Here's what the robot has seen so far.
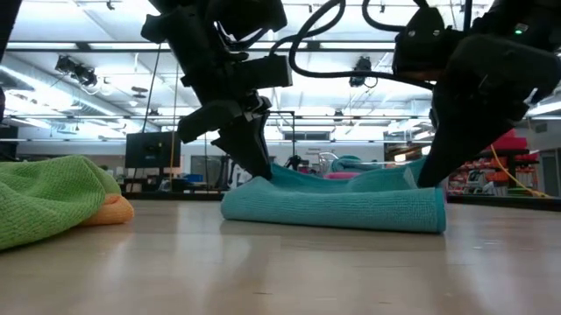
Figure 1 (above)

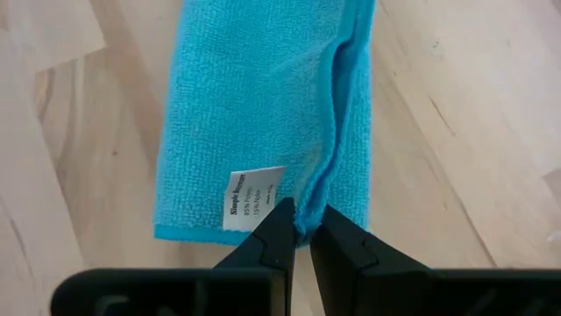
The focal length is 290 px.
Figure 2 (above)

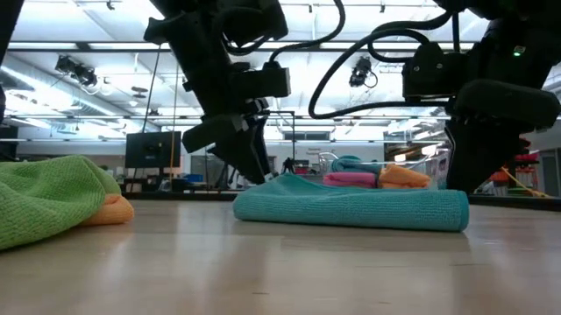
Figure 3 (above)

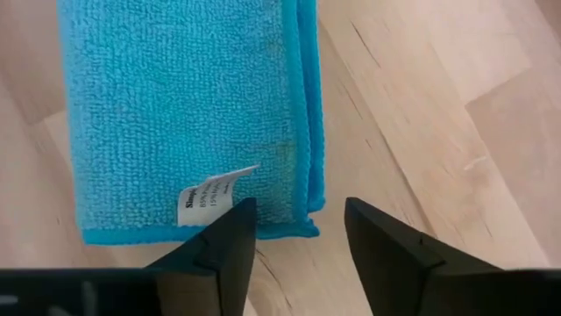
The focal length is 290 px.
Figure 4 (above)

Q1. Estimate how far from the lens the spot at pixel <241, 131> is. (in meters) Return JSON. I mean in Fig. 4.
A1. {"estimate_m": 0.118}

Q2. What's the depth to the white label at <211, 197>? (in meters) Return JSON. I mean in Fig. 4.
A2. {"estimate_m": 0.114}

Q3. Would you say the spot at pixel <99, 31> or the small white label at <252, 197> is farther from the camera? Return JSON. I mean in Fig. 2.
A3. {"estimate": "spot at pixel <99, 31>"}

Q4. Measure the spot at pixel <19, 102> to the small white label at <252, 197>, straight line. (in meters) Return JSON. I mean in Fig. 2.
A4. {"estimate_m": 0.136}

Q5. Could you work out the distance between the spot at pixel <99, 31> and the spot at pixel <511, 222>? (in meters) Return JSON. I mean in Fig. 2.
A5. {"estimate_m": 0.241}

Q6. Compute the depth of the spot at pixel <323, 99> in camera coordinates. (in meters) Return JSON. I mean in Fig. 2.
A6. {"estimate_m": 0.132}

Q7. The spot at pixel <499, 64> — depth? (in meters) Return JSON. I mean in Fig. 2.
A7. {"estimate_m": 0.156}

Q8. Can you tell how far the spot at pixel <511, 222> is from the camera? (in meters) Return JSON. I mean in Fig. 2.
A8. {"estimate_m": 0.140}

